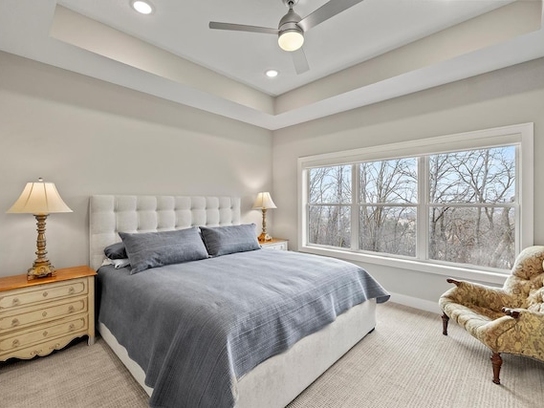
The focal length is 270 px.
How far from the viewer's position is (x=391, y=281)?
364 cm

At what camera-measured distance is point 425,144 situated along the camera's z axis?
3.31m

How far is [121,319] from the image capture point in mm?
2079

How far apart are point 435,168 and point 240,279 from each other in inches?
110

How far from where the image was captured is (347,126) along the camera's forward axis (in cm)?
400

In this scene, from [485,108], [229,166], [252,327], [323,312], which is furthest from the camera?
[229,166]

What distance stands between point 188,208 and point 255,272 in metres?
1.67

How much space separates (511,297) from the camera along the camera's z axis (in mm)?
2471

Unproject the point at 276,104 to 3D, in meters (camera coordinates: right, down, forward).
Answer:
(0.07, -1.53, 4.10)

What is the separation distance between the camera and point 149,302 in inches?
73.4

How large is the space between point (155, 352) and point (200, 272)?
80 centimetres

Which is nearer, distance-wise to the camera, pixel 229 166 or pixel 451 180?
pixel 451 180

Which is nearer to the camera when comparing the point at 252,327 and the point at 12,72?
the point at 252,327

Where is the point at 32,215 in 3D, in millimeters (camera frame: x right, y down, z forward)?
(-2318, 111, 2489)

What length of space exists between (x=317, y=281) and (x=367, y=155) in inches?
89.6

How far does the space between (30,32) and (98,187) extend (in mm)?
1465

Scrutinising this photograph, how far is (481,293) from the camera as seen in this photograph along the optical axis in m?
2.56

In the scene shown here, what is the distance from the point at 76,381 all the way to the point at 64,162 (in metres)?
2.02

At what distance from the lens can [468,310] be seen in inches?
97.6

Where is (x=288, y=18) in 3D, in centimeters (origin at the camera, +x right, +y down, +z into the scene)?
(12, -137, 197)

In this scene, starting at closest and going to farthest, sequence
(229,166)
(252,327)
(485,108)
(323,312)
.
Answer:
(252,327), (323,312), (485,108), (229,166)

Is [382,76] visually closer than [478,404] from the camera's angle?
No

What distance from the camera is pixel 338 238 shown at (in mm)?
4335
